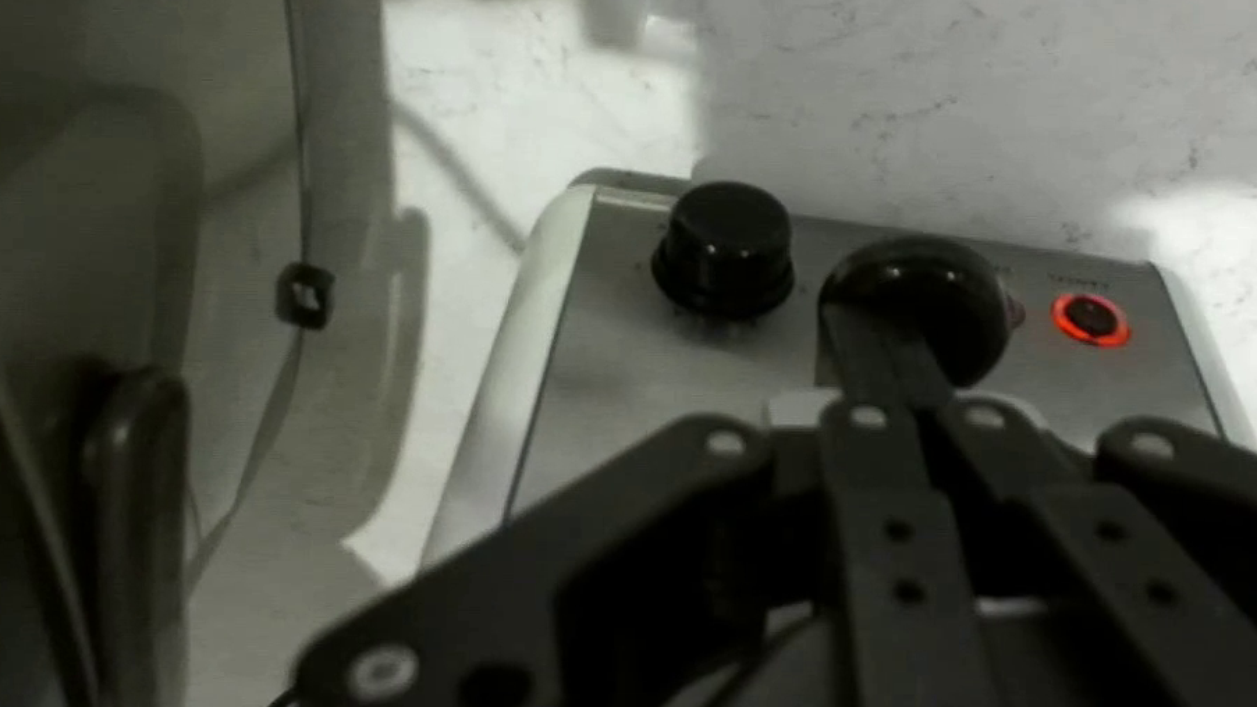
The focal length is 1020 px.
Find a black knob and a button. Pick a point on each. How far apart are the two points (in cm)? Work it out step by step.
Black knob: at (727, 248), depth ≈ 20.0 cm
Button: at (1092, 319), depth ≈ 21.5 cm
Gap across the image ≈ 7.9 cm
Depth gap = 21.5 − 20.0 = 1.5 cm
Distance = √(gap across the image² + depth gap²) = √(7.9² + 1.5²) = 8.0 cm
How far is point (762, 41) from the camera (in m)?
0.237
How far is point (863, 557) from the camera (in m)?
0.093
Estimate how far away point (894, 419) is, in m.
0.127
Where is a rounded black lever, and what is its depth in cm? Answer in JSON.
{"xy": [957, 287], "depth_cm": 16.6}
